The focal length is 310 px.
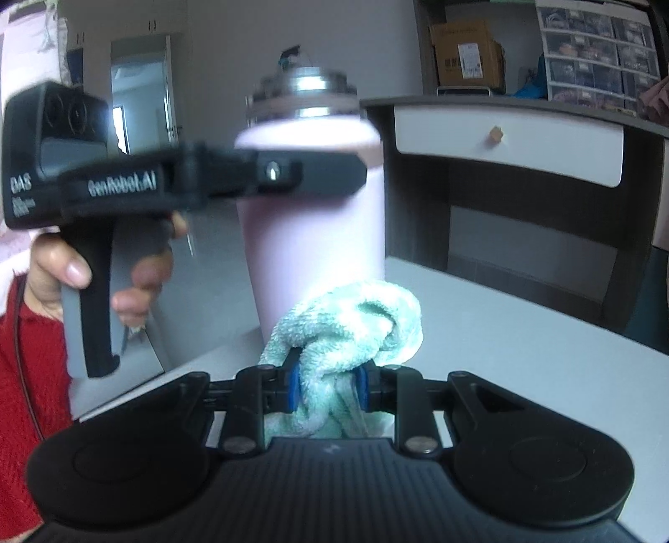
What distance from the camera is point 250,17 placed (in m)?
1.64

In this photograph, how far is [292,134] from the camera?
125 mm

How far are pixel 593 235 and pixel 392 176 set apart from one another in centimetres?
80.9

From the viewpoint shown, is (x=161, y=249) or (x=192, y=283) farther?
(x=192, y=283)

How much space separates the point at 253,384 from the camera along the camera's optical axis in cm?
8.2

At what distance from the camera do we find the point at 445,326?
10.55 inches

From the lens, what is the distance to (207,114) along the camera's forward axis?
8.227ft

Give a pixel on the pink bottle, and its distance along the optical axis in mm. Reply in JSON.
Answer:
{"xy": [312, 234], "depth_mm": 140}

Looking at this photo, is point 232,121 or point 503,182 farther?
point 232,121

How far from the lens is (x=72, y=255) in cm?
12.5

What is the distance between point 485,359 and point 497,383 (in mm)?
27

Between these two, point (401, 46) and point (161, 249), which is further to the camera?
point (401, 46)

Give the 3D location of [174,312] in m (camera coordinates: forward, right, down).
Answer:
(1.546, -0.855, 0.172)

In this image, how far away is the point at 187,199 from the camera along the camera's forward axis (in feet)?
0.26

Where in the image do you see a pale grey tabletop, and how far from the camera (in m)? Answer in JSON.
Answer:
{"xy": [523, 355], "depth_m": 0.219}

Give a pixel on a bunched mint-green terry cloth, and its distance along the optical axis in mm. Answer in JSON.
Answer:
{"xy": [356, 322], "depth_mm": 112}

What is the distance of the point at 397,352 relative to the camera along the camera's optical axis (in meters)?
0.13

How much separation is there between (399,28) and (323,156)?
153.3 centimetres

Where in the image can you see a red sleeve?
[29, 376]

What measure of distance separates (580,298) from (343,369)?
1.33 metres

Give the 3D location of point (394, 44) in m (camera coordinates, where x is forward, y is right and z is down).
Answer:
(1.153, 0.295, -1.122)
